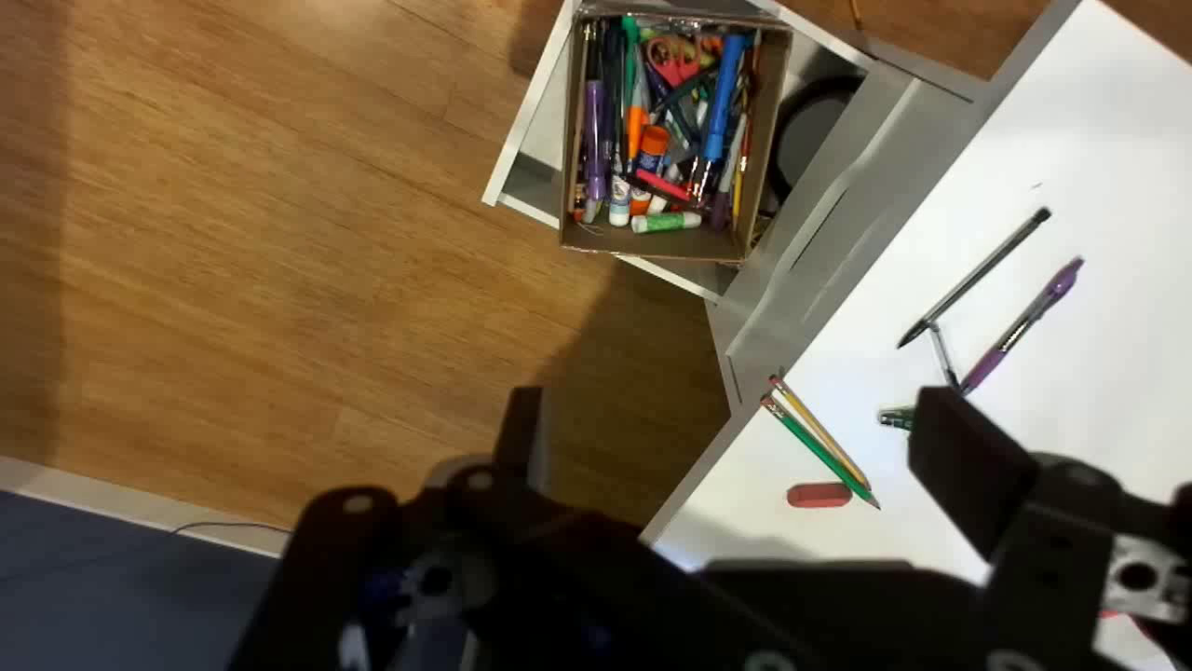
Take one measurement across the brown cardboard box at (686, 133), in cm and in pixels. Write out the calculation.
True span ≈ 20.5 cm
Edges: (565, 125), (771, 139)
Apparent span = √((771 - 565)² + (139 - 125)²) = 206 px
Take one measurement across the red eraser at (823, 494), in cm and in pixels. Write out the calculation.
True span ≈ 5.9 cm
Edges: (787, 496), (851, 493)
Apparent span = √((851 - 787)² + (496 - 493)²) = 64 px
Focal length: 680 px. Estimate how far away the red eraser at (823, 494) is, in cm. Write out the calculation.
Depth = focal length · true span / apparent span = 680 · 5.9 / 64 = 62.7 cm
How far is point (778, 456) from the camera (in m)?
0.628
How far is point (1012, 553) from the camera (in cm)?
9.0
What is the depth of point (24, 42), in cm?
114.4
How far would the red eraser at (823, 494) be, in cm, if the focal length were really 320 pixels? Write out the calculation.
Depth = focal length · true span / apparent span = 320 · 5.9 / 64 = 29.5 cm
